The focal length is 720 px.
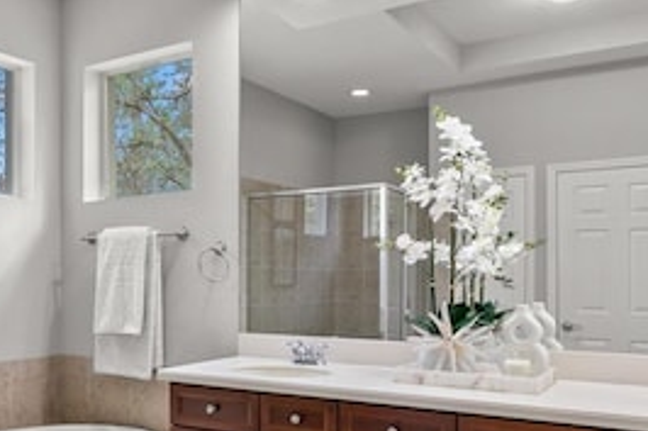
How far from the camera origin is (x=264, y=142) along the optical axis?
3.00 meters

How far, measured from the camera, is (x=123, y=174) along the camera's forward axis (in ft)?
11.4

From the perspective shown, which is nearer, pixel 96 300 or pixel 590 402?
pixel 590 402

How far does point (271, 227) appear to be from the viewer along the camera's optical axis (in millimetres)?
2963

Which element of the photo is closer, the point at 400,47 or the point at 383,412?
the point at 383,412

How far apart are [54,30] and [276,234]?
63.8 inches

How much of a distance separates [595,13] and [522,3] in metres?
0.22

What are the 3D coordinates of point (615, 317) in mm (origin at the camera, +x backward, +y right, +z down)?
(-2386, 888, 329)

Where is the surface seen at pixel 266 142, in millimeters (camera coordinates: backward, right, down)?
(-2993, -250, -292)

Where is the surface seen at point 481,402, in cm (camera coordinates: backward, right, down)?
(-202, 42, 52)

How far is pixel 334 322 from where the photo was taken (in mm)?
2838

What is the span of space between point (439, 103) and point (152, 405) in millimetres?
1774

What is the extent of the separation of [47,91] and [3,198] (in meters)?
0.60

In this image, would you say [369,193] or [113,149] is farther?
[113,149]

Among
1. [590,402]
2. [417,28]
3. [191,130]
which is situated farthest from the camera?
[191,130]

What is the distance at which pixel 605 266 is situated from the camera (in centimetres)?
240

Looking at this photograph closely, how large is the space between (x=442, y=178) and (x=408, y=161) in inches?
6.2

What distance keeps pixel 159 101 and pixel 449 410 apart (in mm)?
2052

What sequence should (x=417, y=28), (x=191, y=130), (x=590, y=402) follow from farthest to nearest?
(x=191, y=130)
(x=417, y=28)
(x=590, y=402)

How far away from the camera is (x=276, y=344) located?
2.93 m

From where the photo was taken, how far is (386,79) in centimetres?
274

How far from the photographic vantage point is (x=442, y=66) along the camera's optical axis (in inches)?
104

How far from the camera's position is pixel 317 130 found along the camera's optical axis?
287 cm
